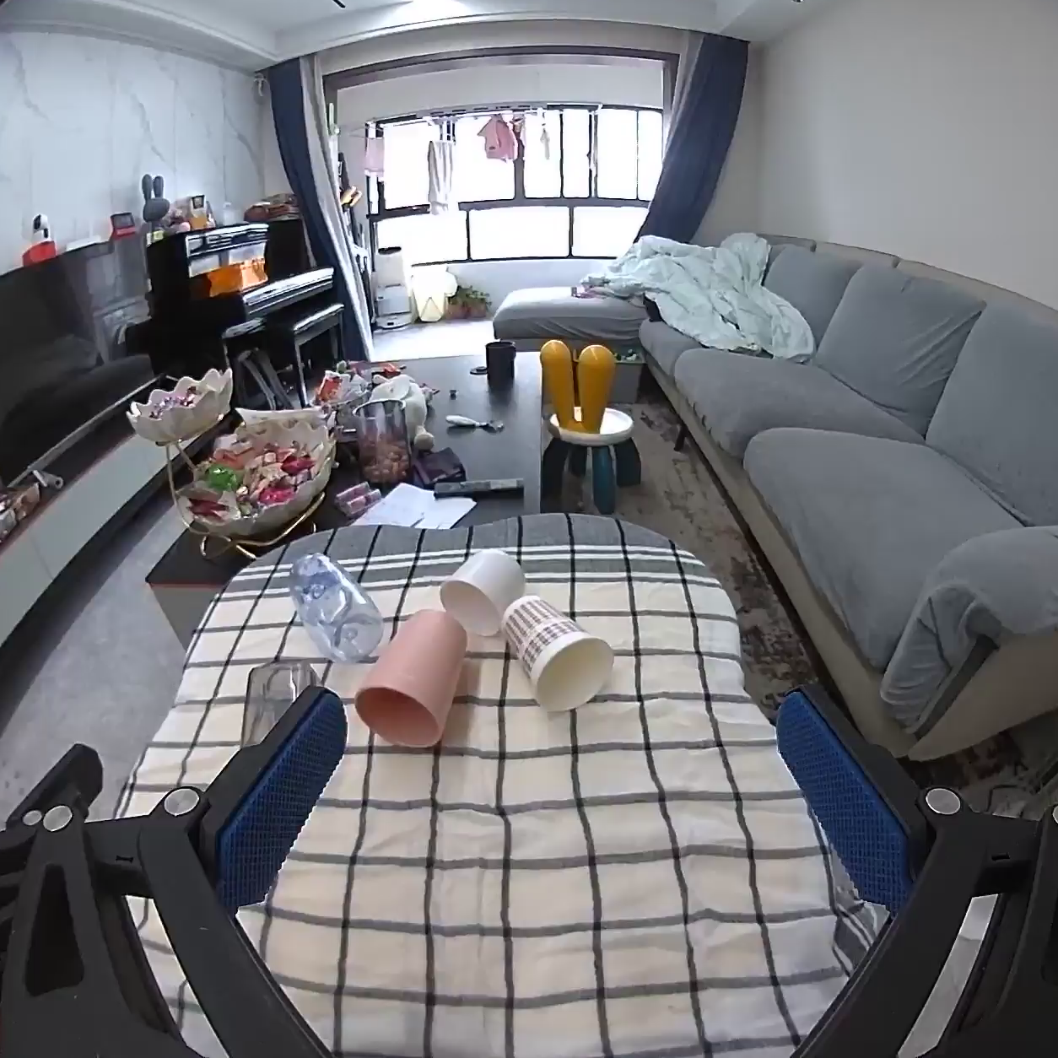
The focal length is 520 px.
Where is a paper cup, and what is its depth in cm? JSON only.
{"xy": [569, 663], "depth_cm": 40.0}
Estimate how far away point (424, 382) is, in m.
1.45
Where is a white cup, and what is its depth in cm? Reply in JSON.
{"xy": [480, 591], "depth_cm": 45.6}
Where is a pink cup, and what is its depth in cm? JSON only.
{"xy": [424, 655], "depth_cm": 39.1}
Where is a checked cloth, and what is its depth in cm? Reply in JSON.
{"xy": [617, 877], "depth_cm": 30.0}
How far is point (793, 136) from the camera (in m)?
2.06
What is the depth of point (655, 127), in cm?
347.9
